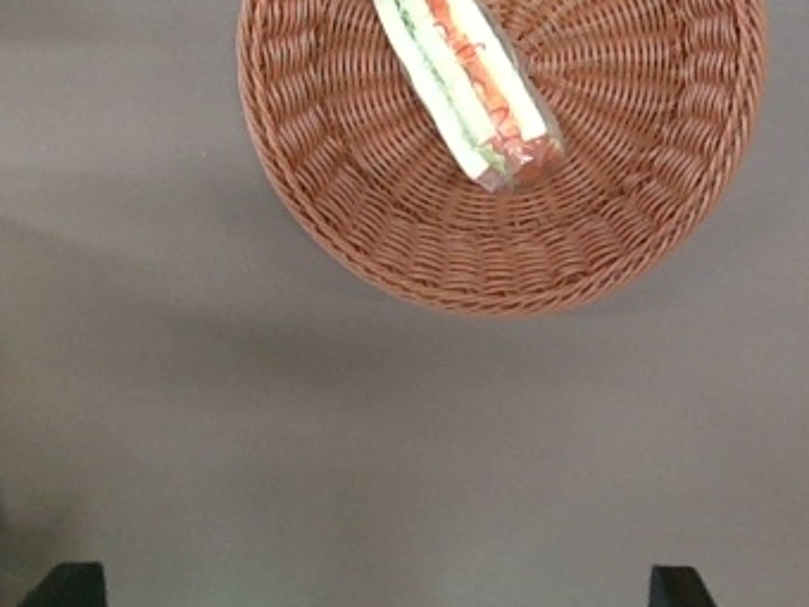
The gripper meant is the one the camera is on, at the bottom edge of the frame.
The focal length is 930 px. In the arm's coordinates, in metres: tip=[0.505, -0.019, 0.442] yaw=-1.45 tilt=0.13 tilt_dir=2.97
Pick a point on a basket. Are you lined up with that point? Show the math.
Basket: at (377, 198)
Where the gripper would land: (456, 166)
Gap right in the image ≈ -0.050 m
Gap up in the image ≈ -0.018 m
Image right, in the arm's axes = (cos(yaw), sin(yaw)) = (cos(-1.45), sin(-1.45)) = (0.121, -0.993)
Image up, in the arm's axes = (-sin(yaw), cos(yaw)) = (0.993, 0.121)
Move = gap right × image right + gap up × image up = -0.050 × (0.121, -0.993) + (-0.018) × (0.993, 0.121) = (-0.024, 0.047) m
Target = tip + move = (0.505, -0.019) + (-0.024, 0.047) = (0.481, 0.028) m
Distance to move = √((-0.024)² + 0.047²) = 0.053 m
Lined up (within 0.02 m)? 0.053 ≥ 0.02, so no
